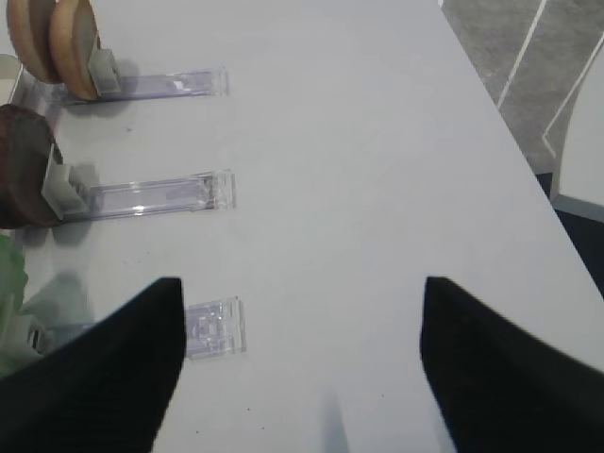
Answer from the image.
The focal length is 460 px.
Q1. What left-right shift would put the TCP in line with the lettuce at 8,284?
A: left 183 millimeters B: right 183 millimeters
A1. A

Q2. How far away along the pointing direction is the lettuce at 8,284 from the gripper fingertips?
A: 54 millimeters B: 32 millimeters C: 148 millimeters D: 89 millimeters
A2. C

